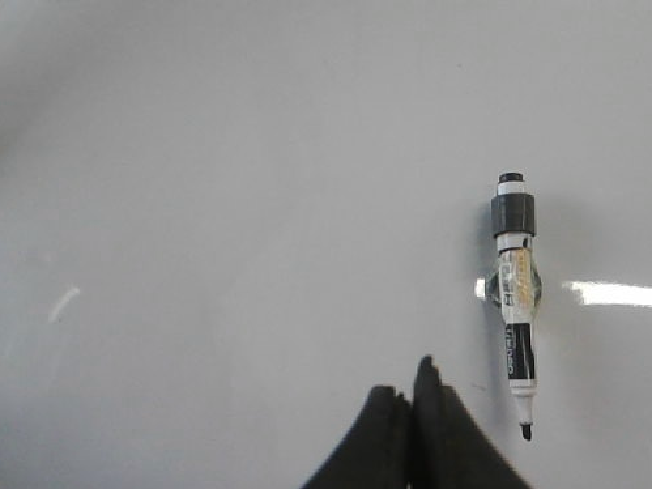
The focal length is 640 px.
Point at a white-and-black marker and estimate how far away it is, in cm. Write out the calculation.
Position in the image: (516, 293)
Opposite edges: (516, 173), (516, 407)
Size in the image = 407 − 173 = 234 px
Physical size ≈ 12.5 cm
Distance = focal length × physical size / size in the image = 640 × 12.5 / 234 = 34.2 cm
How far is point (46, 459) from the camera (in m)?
0.366
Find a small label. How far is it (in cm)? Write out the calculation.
Position in the image: (516, 334)
Opposite edges: (517, 323), (521, 378)
Size in the image = √((521 − 517)² + (378 − 323)²) = 55 px
Physical size ≈ 2.8 cm
Distance = focal length × physical size / size in the image = 640 × 2.8 / 55 = 32.6 cm
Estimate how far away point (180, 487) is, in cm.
36.1
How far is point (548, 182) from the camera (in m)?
0.369
